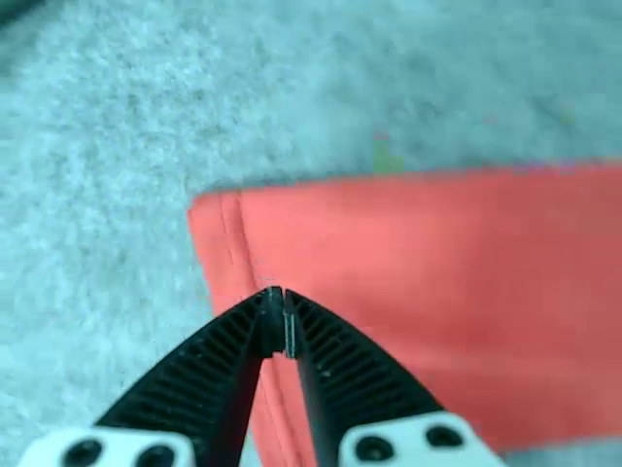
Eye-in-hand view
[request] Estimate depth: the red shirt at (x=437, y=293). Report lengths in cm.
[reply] Close to 19.0cm.
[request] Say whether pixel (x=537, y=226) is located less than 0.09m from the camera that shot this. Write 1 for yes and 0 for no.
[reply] 0
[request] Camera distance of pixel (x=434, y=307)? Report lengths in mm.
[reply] That's 193mm.
